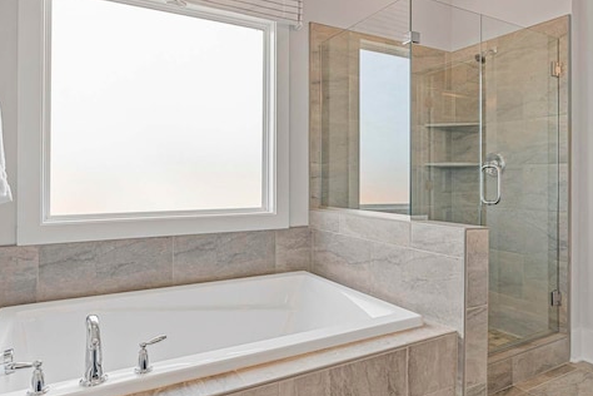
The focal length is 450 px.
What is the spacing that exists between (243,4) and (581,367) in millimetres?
2843

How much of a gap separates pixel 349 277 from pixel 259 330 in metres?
0.55

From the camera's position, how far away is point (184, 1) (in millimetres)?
2391

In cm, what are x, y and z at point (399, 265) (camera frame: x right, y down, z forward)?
(49, 31, 212)

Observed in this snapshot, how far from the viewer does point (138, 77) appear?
245cm

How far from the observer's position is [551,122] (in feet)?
8.71

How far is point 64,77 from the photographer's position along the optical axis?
2.28 metres

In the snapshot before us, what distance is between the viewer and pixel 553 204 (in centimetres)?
268

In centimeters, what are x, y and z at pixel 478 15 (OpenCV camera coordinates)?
(113, -112, 268)

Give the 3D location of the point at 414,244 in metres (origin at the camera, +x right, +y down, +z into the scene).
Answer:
(0.54, 0.21, 2.04)

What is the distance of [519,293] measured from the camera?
2.69 m

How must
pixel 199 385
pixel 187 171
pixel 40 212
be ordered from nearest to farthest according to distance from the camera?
1. pixel 199 385
2. pixel 40 212
3. pixel 187 171

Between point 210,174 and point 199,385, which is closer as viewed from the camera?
point 199,385

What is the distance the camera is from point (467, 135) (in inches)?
103

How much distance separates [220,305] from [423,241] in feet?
3.58

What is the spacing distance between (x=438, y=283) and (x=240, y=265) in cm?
117

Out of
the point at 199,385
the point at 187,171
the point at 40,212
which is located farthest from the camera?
the point at 187,171

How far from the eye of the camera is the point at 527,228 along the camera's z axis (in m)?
2.70

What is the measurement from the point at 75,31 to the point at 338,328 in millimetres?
1913

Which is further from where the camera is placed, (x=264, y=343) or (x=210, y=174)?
(x=210, y=174)

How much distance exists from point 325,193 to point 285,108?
0.58 meters

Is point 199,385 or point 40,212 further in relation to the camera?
point 40,212

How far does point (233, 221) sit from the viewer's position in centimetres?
261
